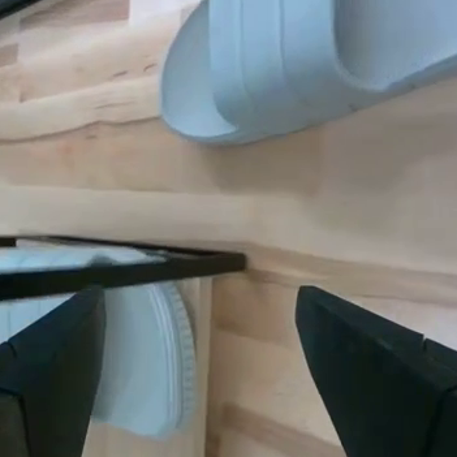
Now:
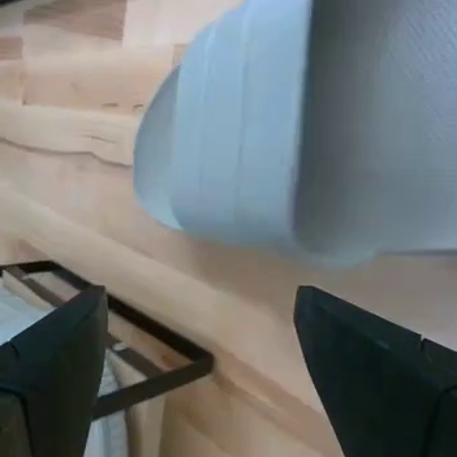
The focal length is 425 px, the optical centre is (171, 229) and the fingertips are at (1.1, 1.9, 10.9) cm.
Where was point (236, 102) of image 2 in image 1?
out of view
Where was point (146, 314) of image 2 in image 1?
[169, 245]
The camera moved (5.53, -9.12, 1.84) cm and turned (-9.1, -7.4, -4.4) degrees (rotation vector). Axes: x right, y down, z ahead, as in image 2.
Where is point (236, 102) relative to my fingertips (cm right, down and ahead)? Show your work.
In image 1: out of view, so can't triangulate
Estimated depth ≈ 14.1 cm
Right of the camera = (x − centre x) × depth / focal length = (236 − 171) × 14.1 / 425 = 2.2 cm
Down from the camera = (y − centre y) × depth / focal length = (102 − 229) × 14.1 / 425 = -4.2 cm
Offset = (right, down, depth) − fingertips = (2.2, -4.2, 14.1) − (1.1, 1.9, 10.9) = (1.1, -6.1, 3.2) cm
If I closed now, would that point be between the fingertips? no
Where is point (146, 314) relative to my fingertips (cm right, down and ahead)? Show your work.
In image 1: (169, 245)
Lens distortion: small
With the camera's turn undone = (169, 245) rotated by (9.1, 7.4, 4.4) degrees = (226, 179)
Parallax in y = 179 − 314 = -135 px
Pixels from centre = 179 − 229 = -50 px
Depth = (focal length × move down − pixels from centre × move ahead) / parallax = (425 × (-9.12) − (-50) × 1.84) / (-135) = (-3876 − (-92)) / (-135) = -3784 / (-135) = 28.0 cm
Right of the camera = (x − centre x) × depth / focal length = (146 − 171) × 28.0 / 425 = -1.6 cm
Down from the camera = (y − centre y) × depth / focal length = (314 − 229) × 28.0 / 425 = 5.6 cm
Offset = (right, down, depth) − fingertips = (-1.6, 5.6, 28.0) − (1.1, 1.9, 10.9) = (-2.7, 3.7, 17.1) cm
If I closed now, would that point be between the fingertips? no
